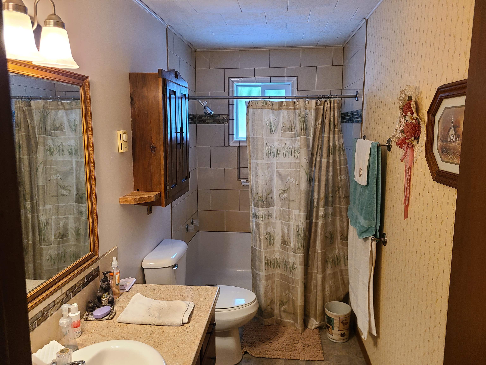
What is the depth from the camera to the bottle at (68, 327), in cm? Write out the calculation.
Edge pixels: (65, 303), (73, 351)
Physical span across the line of sight ≈ 18.6 cm
Span in the image = √((73 − 65)² + (351 − 303)²) = 49 px
Focal length ≈ 360 px
Depth = focal length × physical span ÷ span in the image = 360 × 18.6 ÷ 49 = 136.7 cm
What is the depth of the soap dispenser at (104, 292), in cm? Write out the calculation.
Edge pixels: (103, 272), (106, 305)
Physical span across the line of sight ≈ 16.2 cm
Span in the image = √((106 − 103)² + (305 − 272)²) = 33 px
Depth = focal length × physical span ÷ span in the image = 360 × 16.2 ÷ 33 = 176.7 cm
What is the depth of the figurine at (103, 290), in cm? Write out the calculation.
Edge pixels: (107, 271), (111, 307)
Physical span across the line of sight ≈ 17.2 cm
Span in the image = √((111 − 107)² + (307 − 271)²) = 36 px
Depth = focal length × physical span ÷ span in the image = 360 × 17.2 ÷ 36 = 172.0 cm
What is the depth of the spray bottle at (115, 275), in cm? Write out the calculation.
Edge pixels: (114, 256), (115, 298)
Physical span across the line of sight ≈ 21.0 cm
Span in the image = √((115 − 114)² + (298 − 256)²) = 42 px
Depth = focal length × physical span ÷ span in the image = 360 × 21.0 ÷ 42 = 180.0 cm
